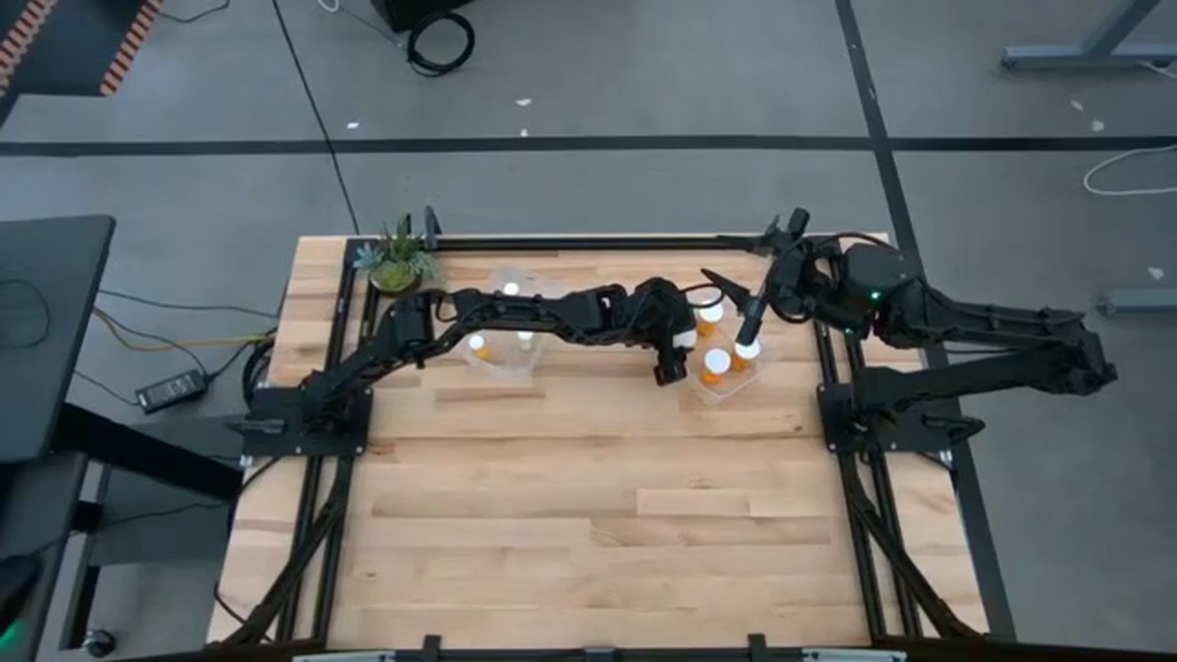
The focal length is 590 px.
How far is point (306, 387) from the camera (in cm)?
92.1
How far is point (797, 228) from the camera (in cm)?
71.9
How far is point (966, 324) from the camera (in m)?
0.69
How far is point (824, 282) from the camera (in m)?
0.71
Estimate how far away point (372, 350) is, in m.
0.82
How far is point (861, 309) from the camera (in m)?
0.67
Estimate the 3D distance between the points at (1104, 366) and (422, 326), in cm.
86.0
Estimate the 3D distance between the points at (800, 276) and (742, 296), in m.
0.08
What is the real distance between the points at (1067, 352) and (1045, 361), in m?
0.07
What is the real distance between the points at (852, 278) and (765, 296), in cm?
11.9
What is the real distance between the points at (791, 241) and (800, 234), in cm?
2.2
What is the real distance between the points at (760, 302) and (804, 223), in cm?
11.0
